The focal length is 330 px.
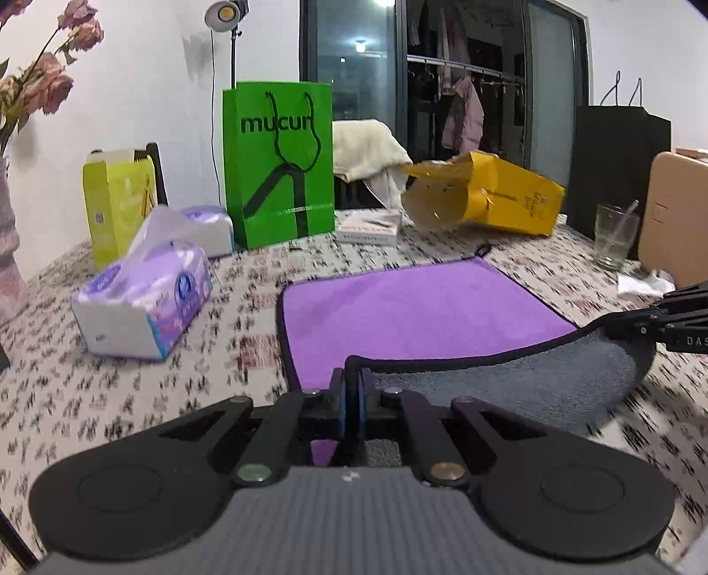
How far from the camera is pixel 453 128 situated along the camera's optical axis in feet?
9.170

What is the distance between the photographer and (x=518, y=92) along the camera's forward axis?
2.588 m

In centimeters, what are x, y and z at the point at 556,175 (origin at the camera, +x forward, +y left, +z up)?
(228.9, -174.8, 100.8)

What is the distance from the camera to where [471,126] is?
241.2 cm

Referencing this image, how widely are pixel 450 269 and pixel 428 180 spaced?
0.600 ft

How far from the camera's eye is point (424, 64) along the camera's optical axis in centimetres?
245.6

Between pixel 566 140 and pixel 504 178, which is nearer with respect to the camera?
pixel 504 178

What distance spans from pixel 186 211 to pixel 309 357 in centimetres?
40.2

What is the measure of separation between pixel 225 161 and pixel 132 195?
0.174 m

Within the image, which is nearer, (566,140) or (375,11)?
(375,11)

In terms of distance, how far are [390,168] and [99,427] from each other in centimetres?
147.8

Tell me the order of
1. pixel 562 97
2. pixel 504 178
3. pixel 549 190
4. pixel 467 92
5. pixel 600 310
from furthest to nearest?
pixel 467 92
pixel 562 97
pixel 549 190
pixel 504 178
pixel 600 310

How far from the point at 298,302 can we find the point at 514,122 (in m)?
3.540

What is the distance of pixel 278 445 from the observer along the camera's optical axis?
68mm

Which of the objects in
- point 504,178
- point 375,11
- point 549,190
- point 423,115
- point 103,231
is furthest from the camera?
point 423,115

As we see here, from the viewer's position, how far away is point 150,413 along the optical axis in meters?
0.203

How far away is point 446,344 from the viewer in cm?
28.2

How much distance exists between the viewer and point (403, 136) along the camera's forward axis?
6.678ft

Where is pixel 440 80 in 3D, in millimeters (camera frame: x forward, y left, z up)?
(2758, -902, 2164)

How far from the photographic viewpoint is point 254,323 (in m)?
0.322

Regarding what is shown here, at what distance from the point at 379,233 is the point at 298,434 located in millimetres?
476

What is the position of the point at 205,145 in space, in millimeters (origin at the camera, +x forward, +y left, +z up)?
(1598, 825, 836)
